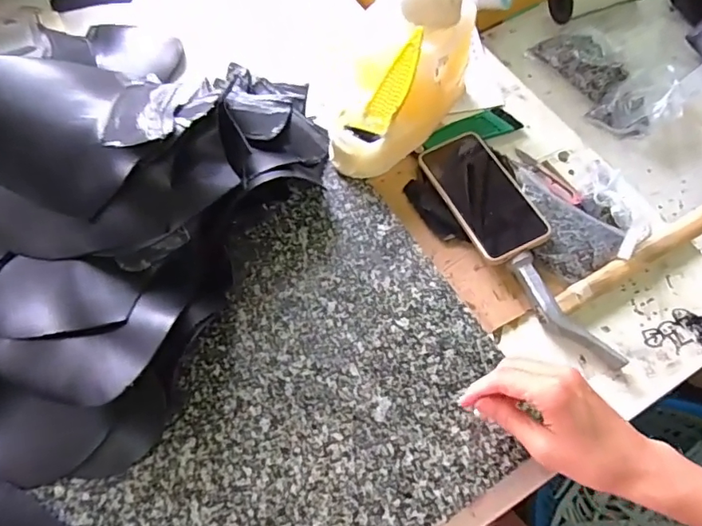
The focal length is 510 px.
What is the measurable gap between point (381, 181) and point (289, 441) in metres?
0.303

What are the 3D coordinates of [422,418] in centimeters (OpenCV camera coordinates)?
(6.5, 13.7, 45.3)

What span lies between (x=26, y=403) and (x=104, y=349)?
0.337 ft

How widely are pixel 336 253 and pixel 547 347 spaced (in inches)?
9.15

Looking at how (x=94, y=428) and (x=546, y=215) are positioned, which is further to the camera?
(x=546, y=215)

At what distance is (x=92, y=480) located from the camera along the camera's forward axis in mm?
457

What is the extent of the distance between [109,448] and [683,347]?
0.536m

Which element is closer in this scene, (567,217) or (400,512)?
(400,512)

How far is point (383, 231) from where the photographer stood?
1.788 ft

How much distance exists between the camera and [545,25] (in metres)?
0.730

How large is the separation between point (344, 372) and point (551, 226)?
0.859ft

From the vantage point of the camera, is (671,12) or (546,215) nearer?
(546,215)

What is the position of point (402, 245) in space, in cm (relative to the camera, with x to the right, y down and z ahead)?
(5.6, -1.9, 53.6)

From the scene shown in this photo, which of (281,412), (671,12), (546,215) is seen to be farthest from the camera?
(671,12)

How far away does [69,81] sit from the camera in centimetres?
50.8

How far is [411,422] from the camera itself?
452 millimetres

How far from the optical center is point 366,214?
1.826 ft

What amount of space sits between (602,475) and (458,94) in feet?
1.463

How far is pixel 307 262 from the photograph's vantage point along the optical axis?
1.758 feet

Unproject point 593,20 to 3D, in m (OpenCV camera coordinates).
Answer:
(0.359, -0.359, 0.716)

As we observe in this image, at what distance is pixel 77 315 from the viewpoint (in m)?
0.461

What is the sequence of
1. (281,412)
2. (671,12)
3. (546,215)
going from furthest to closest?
(671,12)
(546,215)
(281,412)

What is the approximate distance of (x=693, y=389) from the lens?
1.199 meters
